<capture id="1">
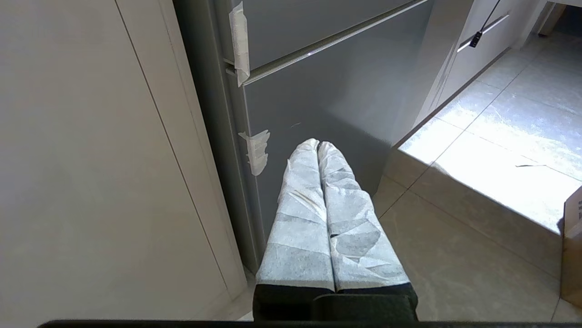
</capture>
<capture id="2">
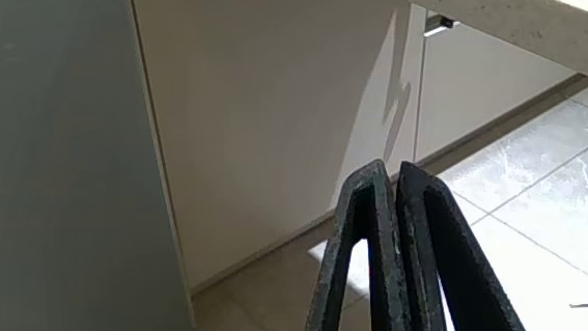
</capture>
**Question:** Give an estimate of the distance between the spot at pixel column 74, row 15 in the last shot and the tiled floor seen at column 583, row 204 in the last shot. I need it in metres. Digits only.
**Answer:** 1.181

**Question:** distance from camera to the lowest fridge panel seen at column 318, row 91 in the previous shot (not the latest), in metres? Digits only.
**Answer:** 0.540

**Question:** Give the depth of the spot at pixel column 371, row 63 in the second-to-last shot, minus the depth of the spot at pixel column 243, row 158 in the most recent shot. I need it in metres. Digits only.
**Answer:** -0.540

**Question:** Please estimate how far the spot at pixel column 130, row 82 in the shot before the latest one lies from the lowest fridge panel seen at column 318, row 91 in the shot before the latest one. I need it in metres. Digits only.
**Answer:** 0.307

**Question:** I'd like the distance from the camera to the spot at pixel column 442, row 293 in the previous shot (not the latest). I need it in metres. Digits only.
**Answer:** 0.965

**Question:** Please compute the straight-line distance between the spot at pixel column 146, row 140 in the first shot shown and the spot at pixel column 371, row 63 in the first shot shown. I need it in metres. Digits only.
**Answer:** 0.466

